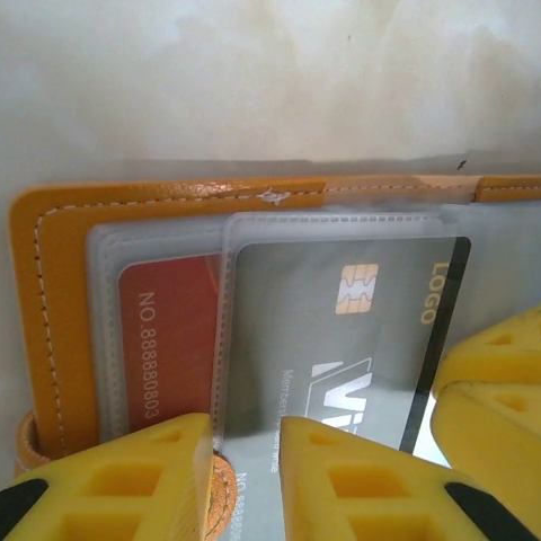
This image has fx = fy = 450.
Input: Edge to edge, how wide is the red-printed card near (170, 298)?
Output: I'd say 1.7 centimeters.
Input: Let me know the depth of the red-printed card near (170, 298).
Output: The camera is 7.9 centimeters from the red-printed card near (170, 298).
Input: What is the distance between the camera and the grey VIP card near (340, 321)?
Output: Around 9.5 centimeters.
